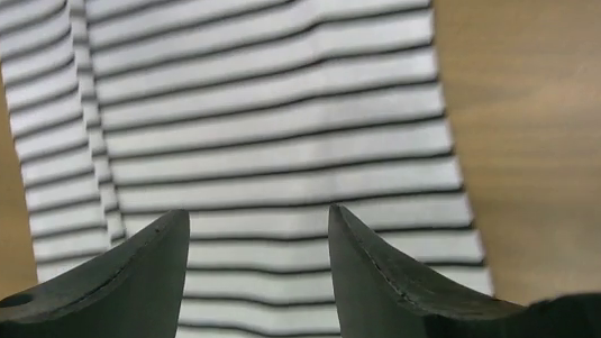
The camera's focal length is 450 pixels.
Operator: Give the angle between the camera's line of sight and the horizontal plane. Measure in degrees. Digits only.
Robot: 70
